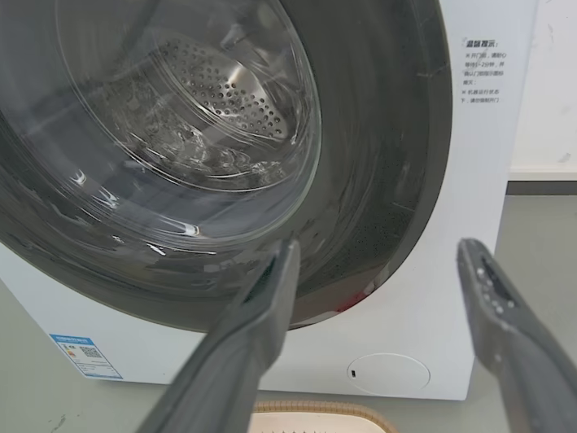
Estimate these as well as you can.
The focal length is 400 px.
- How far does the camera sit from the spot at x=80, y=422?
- 69.2 centimeters
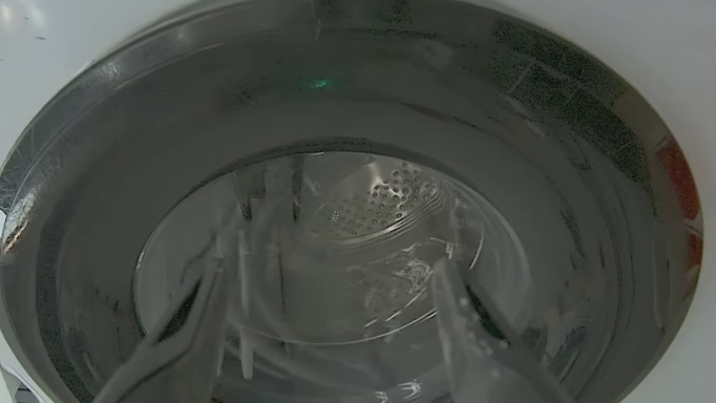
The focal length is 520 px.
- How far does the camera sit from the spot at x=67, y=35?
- 28.9 centimeters
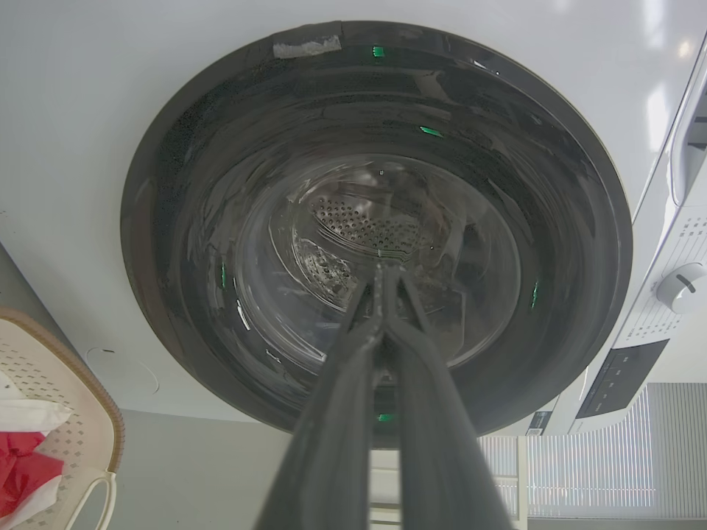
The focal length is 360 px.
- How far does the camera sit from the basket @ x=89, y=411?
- 48.2 centimeters
